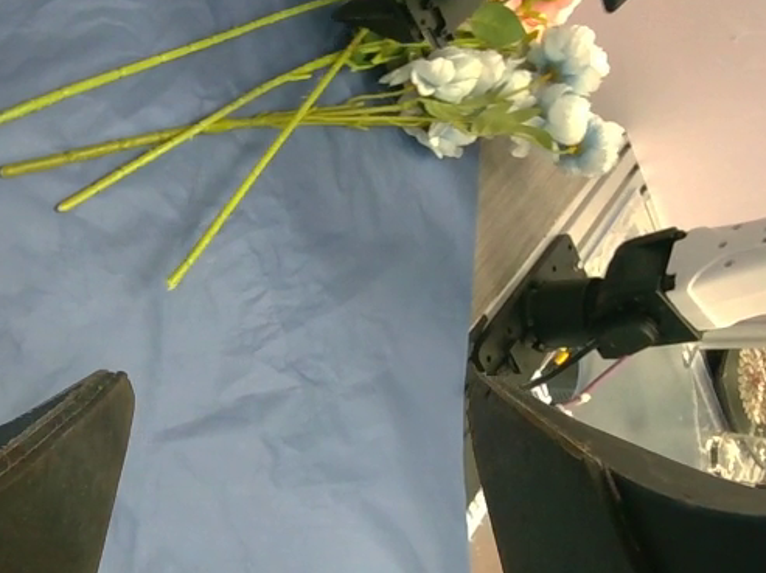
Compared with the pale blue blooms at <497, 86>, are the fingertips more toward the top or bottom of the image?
Bottom
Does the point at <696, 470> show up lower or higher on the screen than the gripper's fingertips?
Lower
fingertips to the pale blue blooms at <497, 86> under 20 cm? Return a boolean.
False
